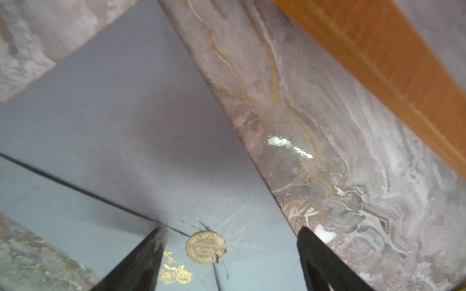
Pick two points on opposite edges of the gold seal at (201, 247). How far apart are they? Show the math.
Real span ≈ 2.6 cm
Edges: (185, 247), (225, 247)
Span in pixels = 225 − 185 = 40 px
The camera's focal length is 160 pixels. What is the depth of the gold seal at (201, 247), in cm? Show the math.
Depth = focal length × real span ÷ span in pixels = 160 × 2.6 ÷ 40 = 10.4 cm
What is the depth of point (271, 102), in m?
0.080
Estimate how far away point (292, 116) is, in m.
0.084
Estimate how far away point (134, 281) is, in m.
0.068
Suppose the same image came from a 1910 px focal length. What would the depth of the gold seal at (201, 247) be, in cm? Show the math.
Depth = focal length × real span ÷ span in pixels = 1910 × 2.6 ÷ 40 = 124.2 cm
